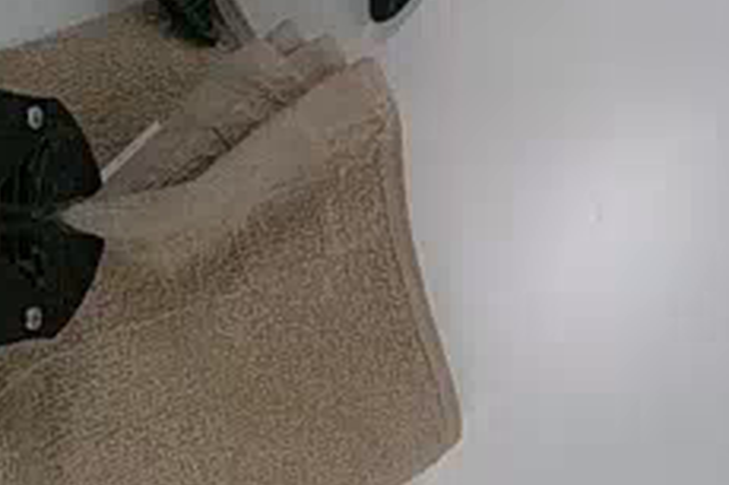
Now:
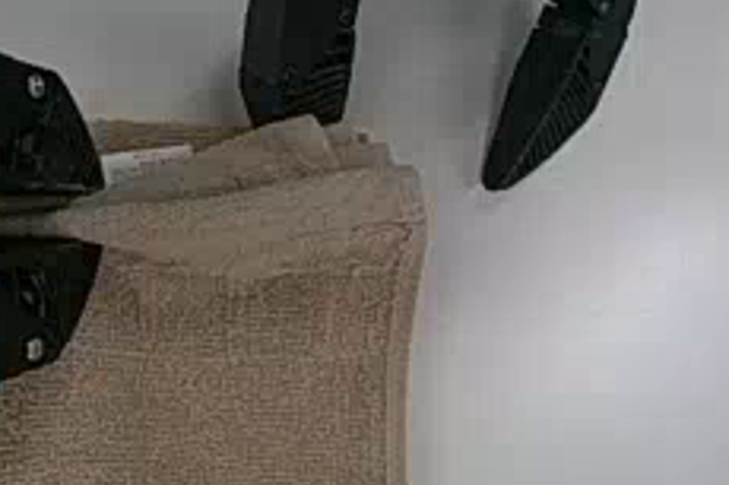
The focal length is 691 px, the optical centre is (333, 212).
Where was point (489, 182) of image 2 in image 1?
[377, 15]
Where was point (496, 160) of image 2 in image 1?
out of view
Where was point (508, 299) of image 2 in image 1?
[421, 120]
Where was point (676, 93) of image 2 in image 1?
out of view
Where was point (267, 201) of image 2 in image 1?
moved
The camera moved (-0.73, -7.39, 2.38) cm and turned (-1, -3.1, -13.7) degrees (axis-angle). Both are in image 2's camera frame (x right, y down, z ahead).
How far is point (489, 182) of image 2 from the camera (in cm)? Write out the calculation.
Match in image 1: (377, 15)
Lens distortion: small
Corrected for the turn = (377, 15) rotated by (1, 3.1, 13.7) degrees = (462, 21)
Shift in y = 21 - 182 = -161 px
Pixels from centre = 21 - 212 = -191 px
Depth = (focal length × move down - pixels from centre × move ahead) / shift = (691 × (-7.39) - (-191) × 2.38) / (-161) = (-5106.49 - (-454.58)) / (-161) = -4651.91 / (-161) = 28.9 cm
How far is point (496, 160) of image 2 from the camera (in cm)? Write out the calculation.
Match in image 1: out of view, so can't triangulate
Depth by eye ≈ 28.7 cm
